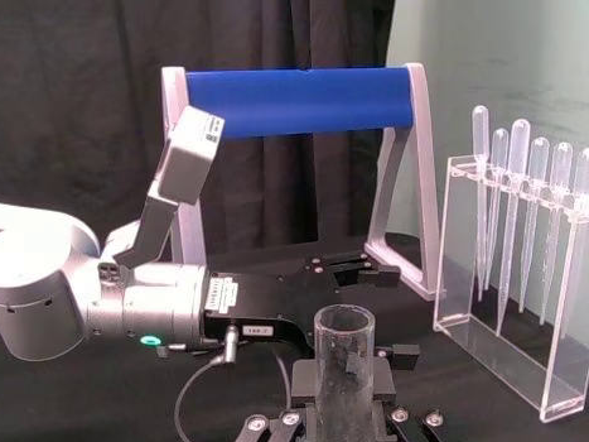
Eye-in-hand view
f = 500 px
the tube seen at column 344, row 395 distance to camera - 144 mm
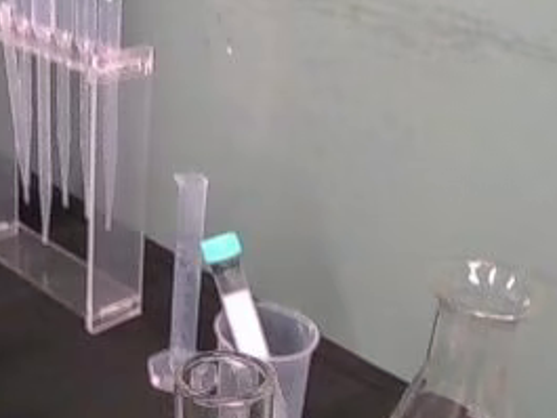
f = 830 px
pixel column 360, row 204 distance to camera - 864 mm
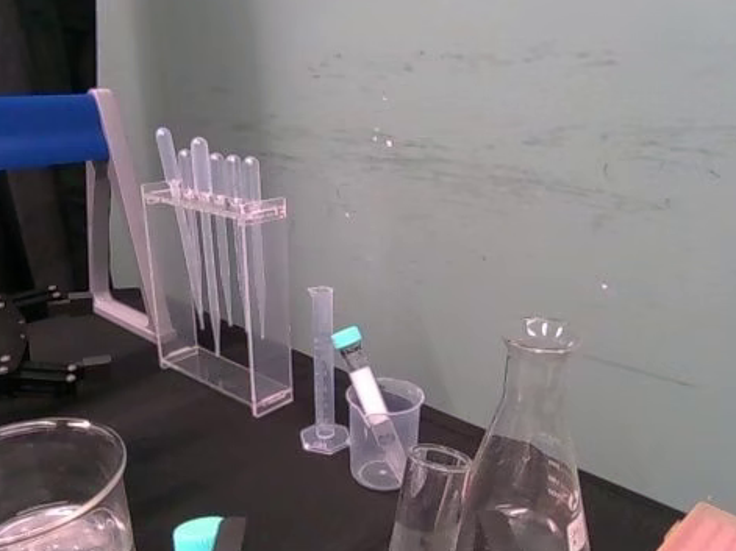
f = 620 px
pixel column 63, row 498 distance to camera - 304 mm
